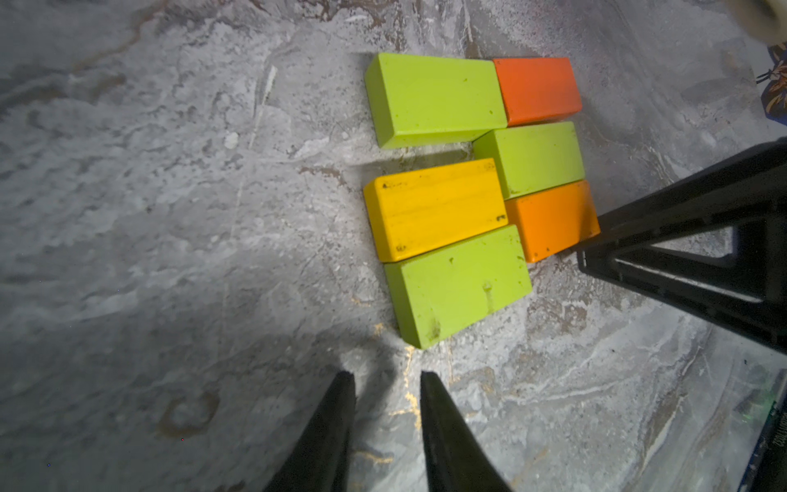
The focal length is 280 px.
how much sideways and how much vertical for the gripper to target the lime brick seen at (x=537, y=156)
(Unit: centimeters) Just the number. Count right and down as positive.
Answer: +6.8, -6.0
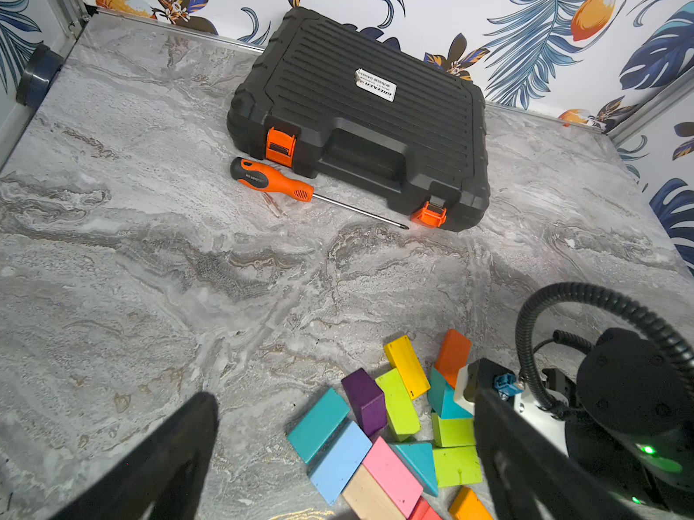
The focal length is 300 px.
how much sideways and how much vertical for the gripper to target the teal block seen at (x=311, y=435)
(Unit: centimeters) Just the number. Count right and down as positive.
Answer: -3.5, +19.5
